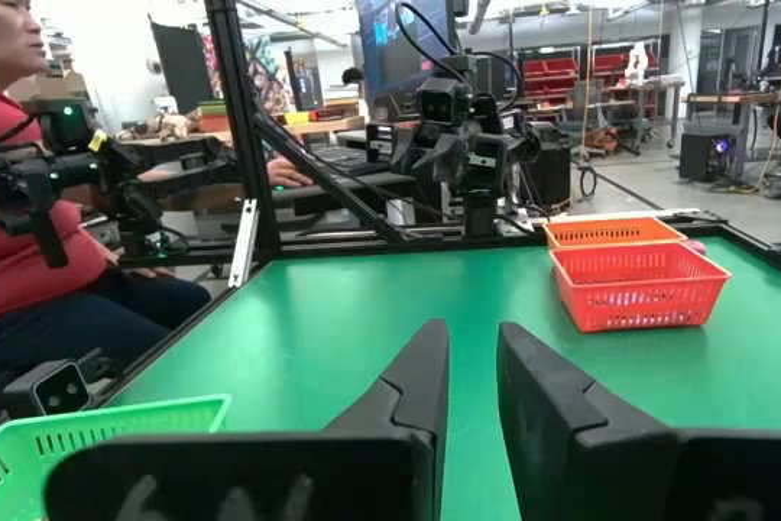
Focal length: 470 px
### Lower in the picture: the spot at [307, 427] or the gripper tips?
the spot at [307, 427]

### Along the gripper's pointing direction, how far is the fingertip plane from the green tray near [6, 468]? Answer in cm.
14.4

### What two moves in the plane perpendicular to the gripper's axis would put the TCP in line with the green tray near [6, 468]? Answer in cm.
29.0 to the left, then 18.0 down

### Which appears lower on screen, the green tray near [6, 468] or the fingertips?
the green tray near [6, 468]

